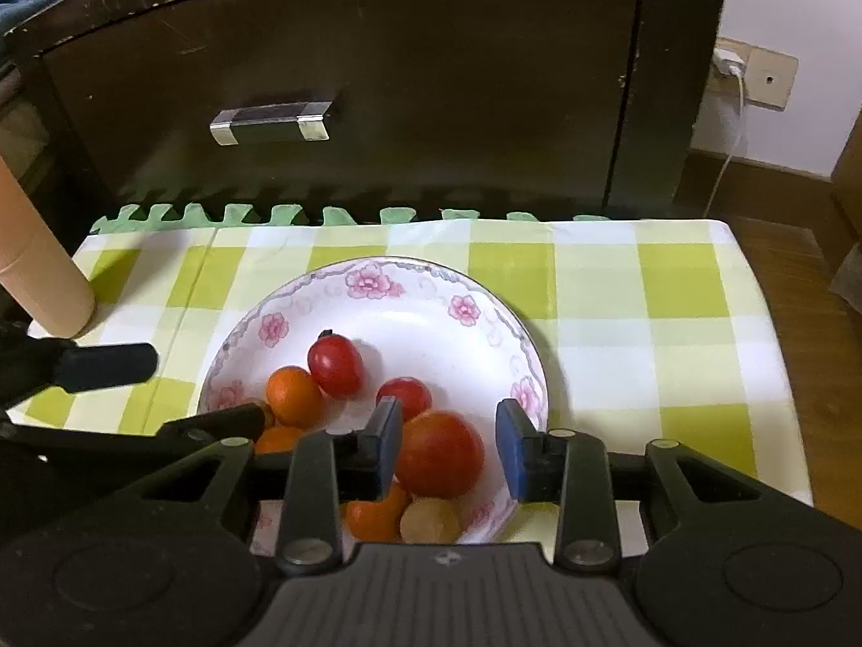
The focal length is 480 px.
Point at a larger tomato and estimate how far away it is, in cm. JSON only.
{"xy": [441, 457], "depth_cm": 19.7}
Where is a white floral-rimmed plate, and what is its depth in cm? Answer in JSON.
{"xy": [416, 318], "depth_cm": 27.8}
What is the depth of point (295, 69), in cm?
26.9
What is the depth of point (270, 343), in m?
0.27
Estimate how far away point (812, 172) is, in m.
0.64
